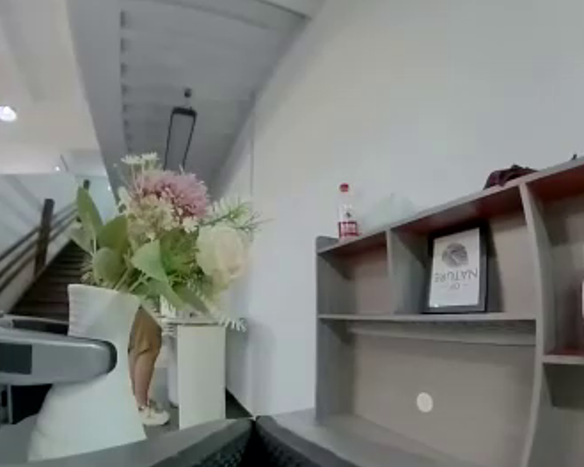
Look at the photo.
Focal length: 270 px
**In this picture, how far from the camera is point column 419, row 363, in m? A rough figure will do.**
~0.35 m

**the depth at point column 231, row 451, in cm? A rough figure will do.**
~7 cm

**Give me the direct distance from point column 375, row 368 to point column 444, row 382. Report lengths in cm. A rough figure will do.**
~12 cm

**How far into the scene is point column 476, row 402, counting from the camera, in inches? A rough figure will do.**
~10 in

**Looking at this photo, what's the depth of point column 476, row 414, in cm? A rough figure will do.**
~26 cm

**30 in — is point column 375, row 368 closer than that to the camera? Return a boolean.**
true

